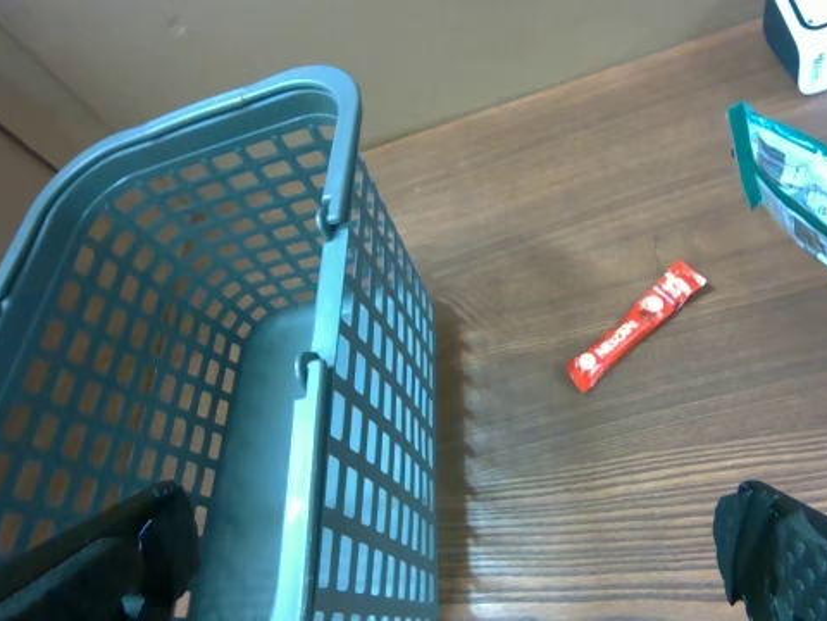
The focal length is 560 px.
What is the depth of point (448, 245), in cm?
66.0
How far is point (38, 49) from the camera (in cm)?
65.9
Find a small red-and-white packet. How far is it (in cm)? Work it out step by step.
Position in the image: (679, 283)
Edges: (574, 381), (693, 271)
Span in pixels = sqrt((693 - 574)**2 + (381 - 271)**2) = 162 px
Physical span ~ 15.2 cm
Depth = focal length * physical span / span in pixels = 560 * 15.2 / 162 = 52.5 cm
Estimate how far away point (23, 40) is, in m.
0.648
